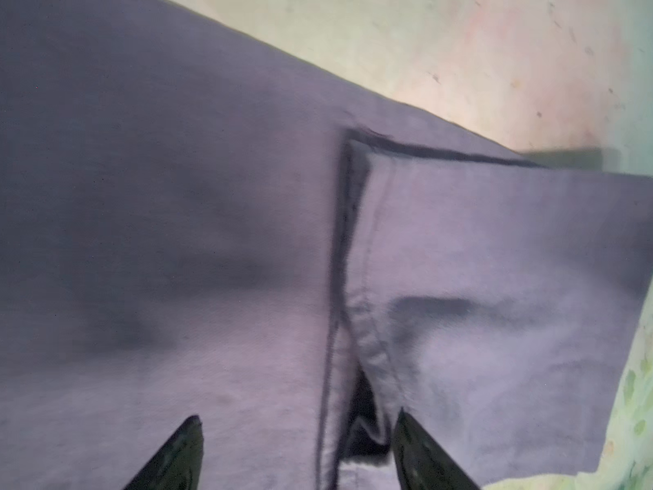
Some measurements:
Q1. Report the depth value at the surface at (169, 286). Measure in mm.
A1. ~115 millimeters

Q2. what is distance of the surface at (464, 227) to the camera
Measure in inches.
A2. ~6.6 inches

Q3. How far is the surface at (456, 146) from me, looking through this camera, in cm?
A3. ~18.7 centimeters

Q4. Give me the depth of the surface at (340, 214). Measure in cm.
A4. ~14.6 centimeters

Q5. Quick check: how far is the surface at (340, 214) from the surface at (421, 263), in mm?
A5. ~51 millimeters

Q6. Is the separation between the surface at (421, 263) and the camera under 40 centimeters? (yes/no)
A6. yes

